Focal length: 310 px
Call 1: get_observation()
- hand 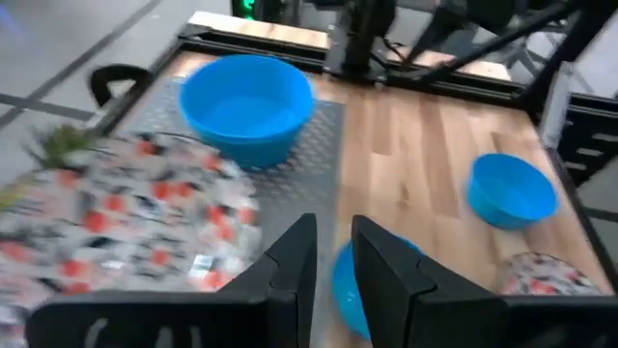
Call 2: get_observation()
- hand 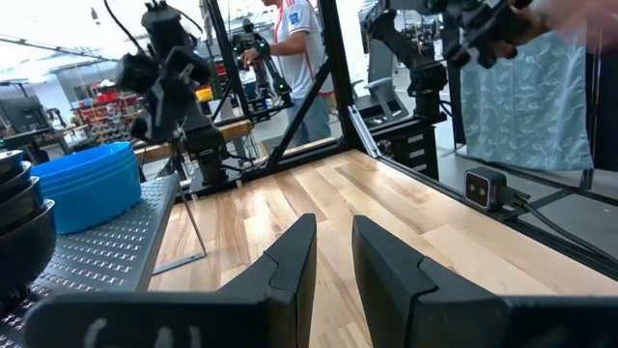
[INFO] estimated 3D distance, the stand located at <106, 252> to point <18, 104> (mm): 4348
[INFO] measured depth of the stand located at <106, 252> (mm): 262
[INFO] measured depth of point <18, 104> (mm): 3320
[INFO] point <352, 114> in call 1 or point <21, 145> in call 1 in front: point <352, 114> in call 1
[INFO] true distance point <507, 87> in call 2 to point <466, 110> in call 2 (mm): 465
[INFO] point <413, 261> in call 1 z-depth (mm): 72
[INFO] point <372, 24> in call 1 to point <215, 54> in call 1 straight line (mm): 324
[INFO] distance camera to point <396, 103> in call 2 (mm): 3081
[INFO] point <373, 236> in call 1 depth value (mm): 87
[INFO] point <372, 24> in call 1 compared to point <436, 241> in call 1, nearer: point <436, 241> in call 1
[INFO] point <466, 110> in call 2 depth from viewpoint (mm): 2867
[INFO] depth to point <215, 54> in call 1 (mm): 653
